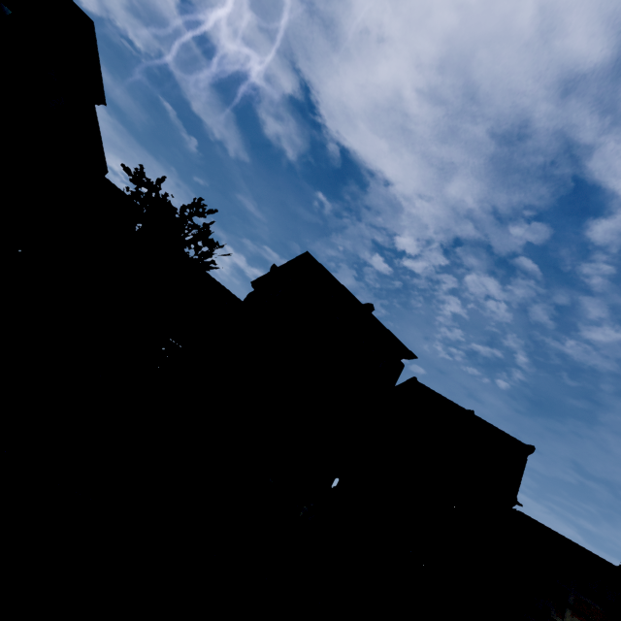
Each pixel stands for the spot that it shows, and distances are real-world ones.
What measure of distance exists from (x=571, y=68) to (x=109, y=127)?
378 feet

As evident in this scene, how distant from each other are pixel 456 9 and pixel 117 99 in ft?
281

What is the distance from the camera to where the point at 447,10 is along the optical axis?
256 feet

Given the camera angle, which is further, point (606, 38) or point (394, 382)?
point (606, 38)

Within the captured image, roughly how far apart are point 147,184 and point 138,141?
8496 centimetres

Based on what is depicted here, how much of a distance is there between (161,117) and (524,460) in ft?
314

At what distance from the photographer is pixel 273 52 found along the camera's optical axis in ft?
259

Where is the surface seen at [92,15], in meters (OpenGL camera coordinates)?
(-46.48, 63.04, -66.25)

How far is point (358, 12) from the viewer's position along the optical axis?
7800 cm

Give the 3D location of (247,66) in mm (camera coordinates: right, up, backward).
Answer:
(-15911, 62040, -78938)

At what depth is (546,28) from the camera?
77.1m

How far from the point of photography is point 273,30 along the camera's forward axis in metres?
77.4

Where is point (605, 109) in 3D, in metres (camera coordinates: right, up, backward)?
(75.89, 51.71, -79.75)

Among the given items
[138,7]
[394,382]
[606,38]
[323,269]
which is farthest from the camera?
[606,38]

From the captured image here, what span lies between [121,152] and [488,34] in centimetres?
9694

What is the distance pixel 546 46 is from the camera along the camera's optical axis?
78375 mm

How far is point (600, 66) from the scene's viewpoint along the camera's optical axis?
77312 millimetres

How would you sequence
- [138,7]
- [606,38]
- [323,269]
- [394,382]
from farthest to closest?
1. [606,38]
2. [138,7]
3. [394,382]
4. [323,269]

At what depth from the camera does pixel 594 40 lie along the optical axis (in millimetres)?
76000

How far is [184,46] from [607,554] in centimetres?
15970

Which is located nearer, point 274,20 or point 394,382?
point 394,382

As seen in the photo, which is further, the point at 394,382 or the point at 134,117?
the point at 134,117

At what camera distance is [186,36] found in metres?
73.2
